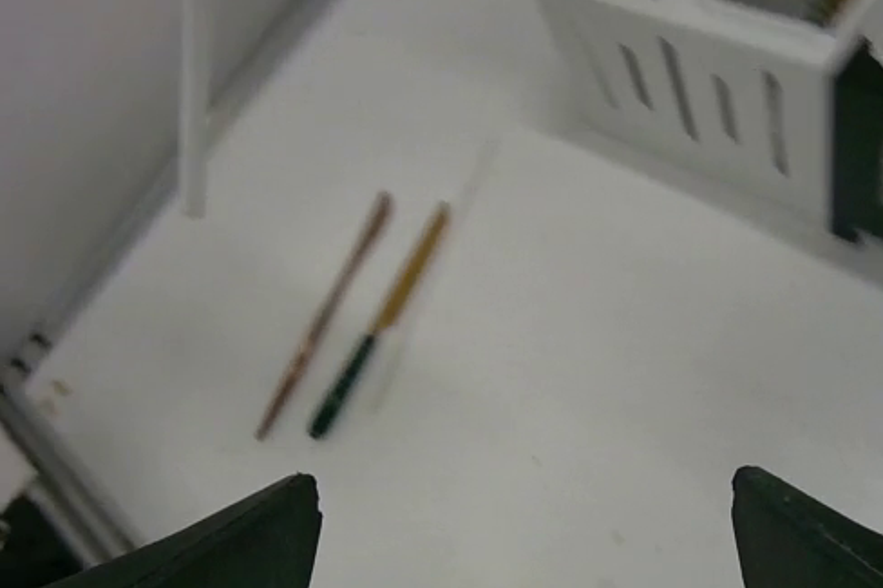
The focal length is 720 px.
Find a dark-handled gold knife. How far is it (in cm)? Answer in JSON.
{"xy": [384, 317], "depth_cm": 51.3}
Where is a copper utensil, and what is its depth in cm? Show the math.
Location: (330, 308)
Endpoints: (260, 440), (389, 194)
Size in pixels = √((389 - 260)² + (440 - 194)²) = 278 px
True size ≈ 21.1 cm
Depth = focal length · true size / size in pixels = 720 · 21.1 / 278 = 54.6 cm
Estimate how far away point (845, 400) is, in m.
0.382
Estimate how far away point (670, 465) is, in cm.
40.3
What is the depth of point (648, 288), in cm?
44.9
